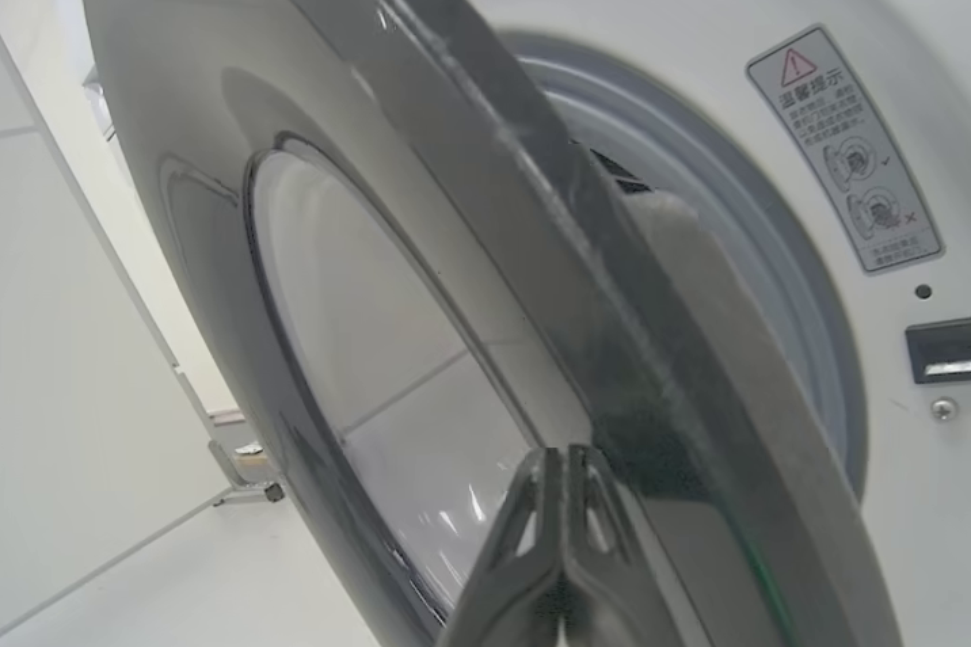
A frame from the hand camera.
How long is the sticker at pixel (x=806, y=82) from one end to the other (inches)?
=> The maximum extent of the sticker at pixel (x=806, y=82) is roughly 3.3 inches.
How far is the sticker at pixel (x=806, y=82) from where the picture was taken (inches)?
=> Along the camera's viewing axis, the sticker at pixel (x=806, y=82) is 8.5 inches out.
